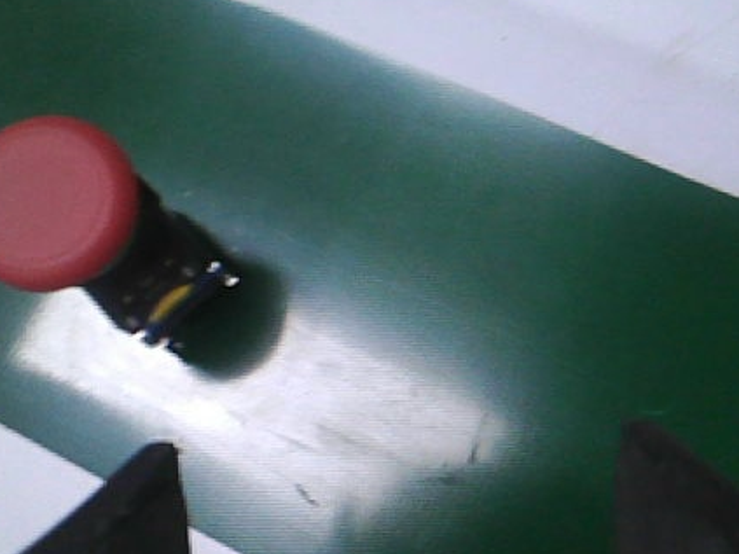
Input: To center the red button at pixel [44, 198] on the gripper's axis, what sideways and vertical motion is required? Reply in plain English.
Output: 7.1 cm left and 2.4 cm up to line up with the red button at pixel [44, 198].
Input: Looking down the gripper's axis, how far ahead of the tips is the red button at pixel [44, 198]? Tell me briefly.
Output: 6.4 cm.
